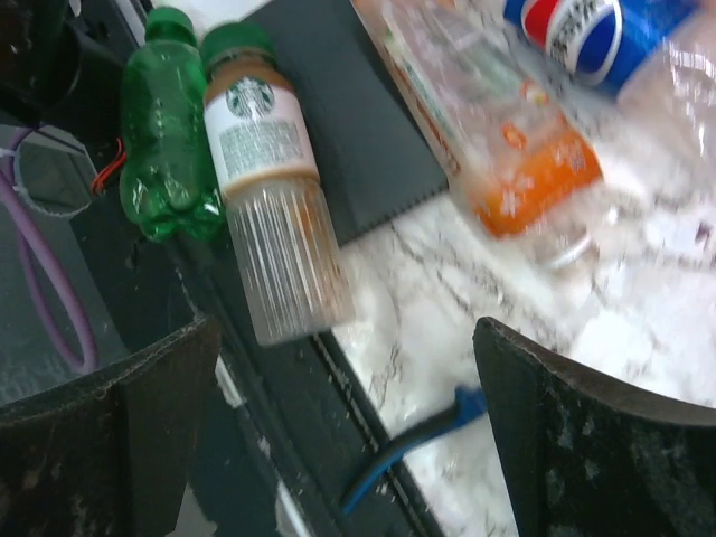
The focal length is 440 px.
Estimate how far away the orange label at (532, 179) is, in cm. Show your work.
Physical size ≈ 2.5 cm
Endpoints: (522, 164), (551, 207)
Size in pixels = √((551 − 522)² + (207 − 164)²) = 52 px
Depth = focal length × physical size / size in pixels = 440 × 2.5 / 52 = 21.2 cm
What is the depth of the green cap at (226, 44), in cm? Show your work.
Physical size ≈ 3.8 cm
Endpoints: (199, 51), (268, 35)
Size in pixels = √((268 − 199)² + (51 − 35)²) = 71 px
Depth = focal length × physical size / size in pixels = 440 × 3.8 / 71 = 23.5 cm
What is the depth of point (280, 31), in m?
0.27
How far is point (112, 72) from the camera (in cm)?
27.2
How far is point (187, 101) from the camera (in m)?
0.25
